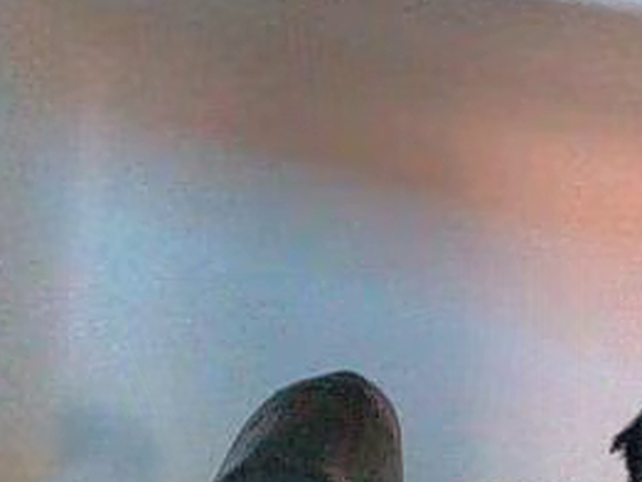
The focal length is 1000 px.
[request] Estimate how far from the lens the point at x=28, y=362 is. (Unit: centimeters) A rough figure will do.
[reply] 24 cm
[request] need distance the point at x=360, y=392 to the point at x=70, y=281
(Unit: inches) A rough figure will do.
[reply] 7 in
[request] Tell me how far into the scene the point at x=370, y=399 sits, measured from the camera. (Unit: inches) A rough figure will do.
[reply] 4 in
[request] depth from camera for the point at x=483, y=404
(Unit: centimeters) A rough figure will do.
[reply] 21 cm
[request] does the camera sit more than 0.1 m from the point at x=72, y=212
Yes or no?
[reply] Yes
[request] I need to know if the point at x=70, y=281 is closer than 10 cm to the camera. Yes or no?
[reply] No
